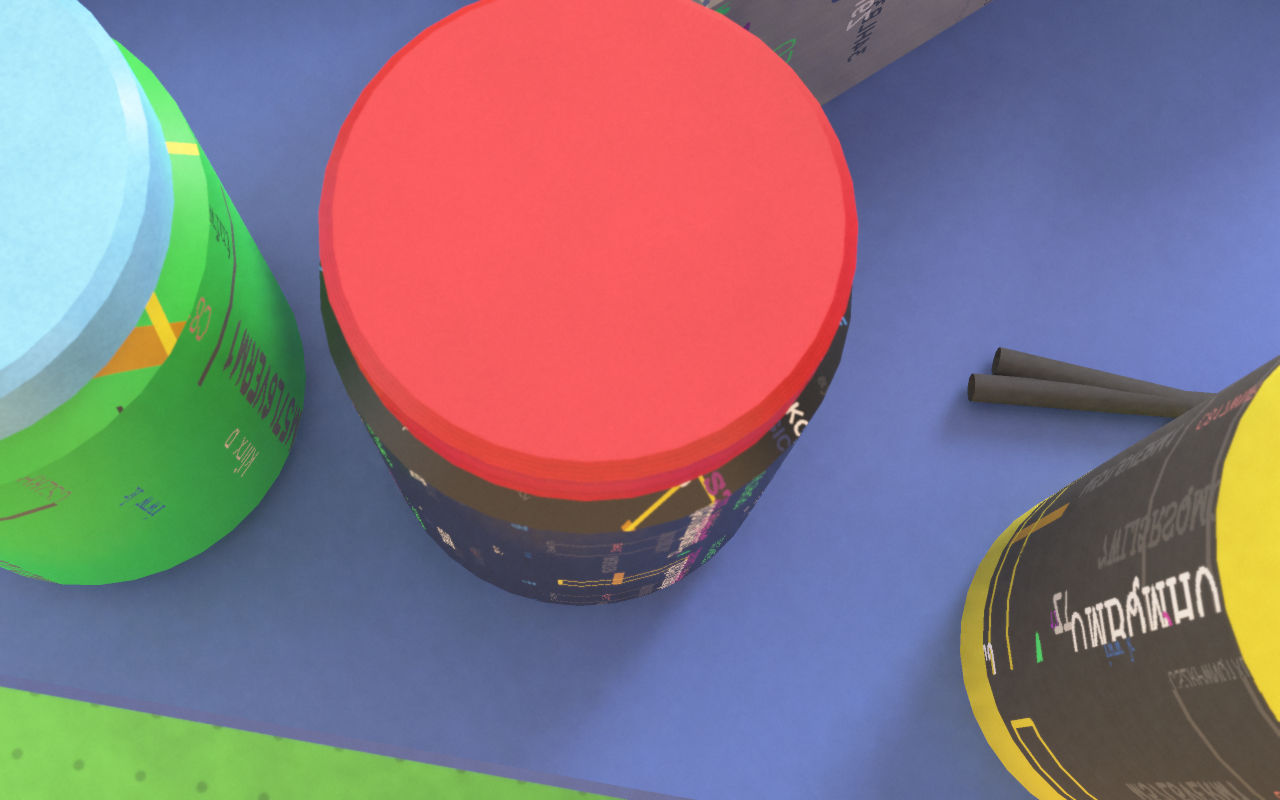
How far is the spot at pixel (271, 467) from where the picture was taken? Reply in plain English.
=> Seen from the camera, the spot at pixel (271, 467) lies at a depth of 24.8cm.
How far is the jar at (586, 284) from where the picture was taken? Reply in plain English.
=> Seen from the camera, the jar at (586, 284) lies at a depth of 16.9cm.
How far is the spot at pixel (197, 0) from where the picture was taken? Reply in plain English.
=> Seen from the camera, the spot at pixel (197, 0) lies at a depth of 28.6cm.
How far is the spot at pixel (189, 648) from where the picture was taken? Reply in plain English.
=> Seen from the camera, the spot at pixel (189, 648) lies at a depth of 25.1cm.
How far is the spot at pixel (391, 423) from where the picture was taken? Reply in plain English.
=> Seen from the camera, the spot at pixel (391, 423) lies at a depth of 18.1cm.
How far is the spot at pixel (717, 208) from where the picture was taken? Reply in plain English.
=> Seen from the camera, the spot at pixel (717, 208) lies at a depth of 17.3cm.
